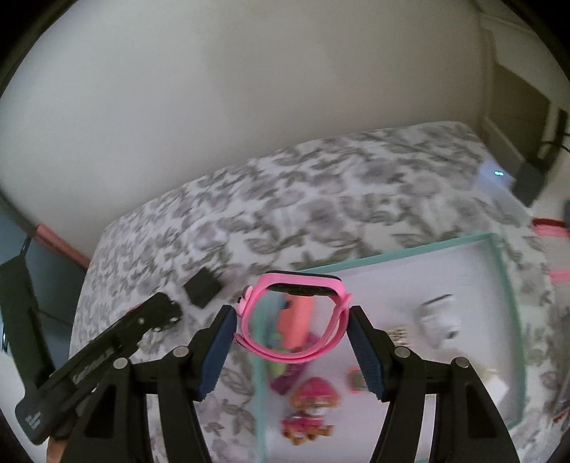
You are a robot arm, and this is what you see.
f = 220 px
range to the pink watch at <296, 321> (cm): 22.6
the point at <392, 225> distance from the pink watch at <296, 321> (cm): 17.0
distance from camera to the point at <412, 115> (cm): 34.8
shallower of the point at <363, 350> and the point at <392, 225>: point at <363, 350>
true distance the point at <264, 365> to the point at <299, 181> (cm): 28.5
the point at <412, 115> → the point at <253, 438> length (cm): 62.2
